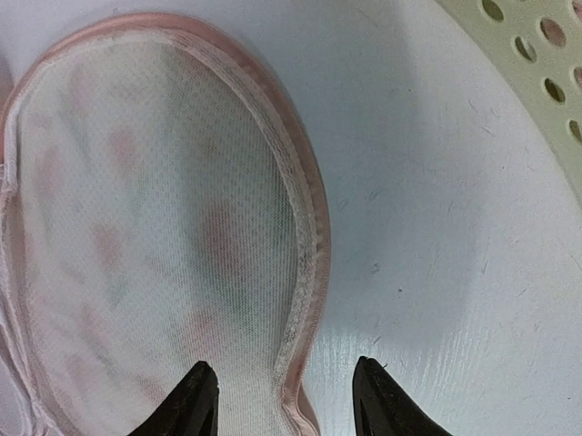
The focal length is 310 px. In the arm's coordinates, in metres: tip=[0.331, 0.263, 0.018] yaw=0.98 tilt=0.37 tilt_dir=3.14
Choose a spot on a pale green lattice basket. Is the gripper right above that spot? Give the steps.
Pale green lattice basket: pixel (526, 43)
Spot straight below the gripper: (297, 344)
Error right in the picture: about 0.070 m
Error up in the picture: about 0.104 m
Picture right, in the arm's axes = (cos(yaw), sin(yaw)) = (cos(0.98), sin(0.98)) = (0.557, 0.830)
Picture up, in the arm's axes = (-sin(yaw), cos(yaw)) = (-0.830, 0.557)
Move = error right * picture right + error up * picture up = 0.070 * (0.557, 0.830) + 0.104 * (-0.830, 0.557) = (-0.047, 0.116) m
Goal = tip + move = (0.331, 0.263) + (-0.047, 0.116) = (0.284, 0.379) m
Length of the move = sqrt((-0.047)^2 + 0.116^2) = 0.125 m
Lined up (within 0.02 m)? 0.125 >= 0.02, so no
